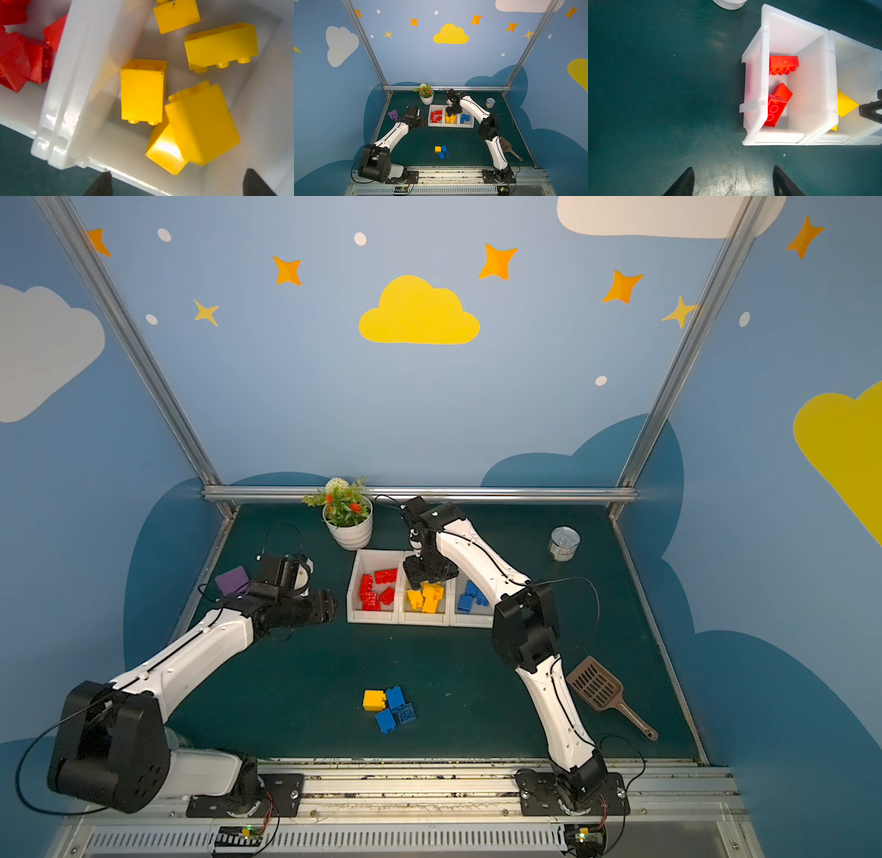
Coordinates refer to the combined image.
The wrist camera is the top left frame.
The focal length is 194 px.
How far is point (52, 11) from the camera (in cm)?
16.6
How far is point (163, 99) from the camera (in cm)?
14.6
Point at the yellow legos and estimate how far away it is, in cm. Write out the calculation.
Location: (200, 121)
Edge pixels: (173, 135), (229, 113)
Span in the image = √((229 - 173)² + (135 - 113)²) = 60 px
Real span ≈ 3.7 cm
Depth = focal length × real span / span in the image = 194 × 3.7 / 60 = 12.0 cm
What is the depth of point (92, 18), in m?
0.09
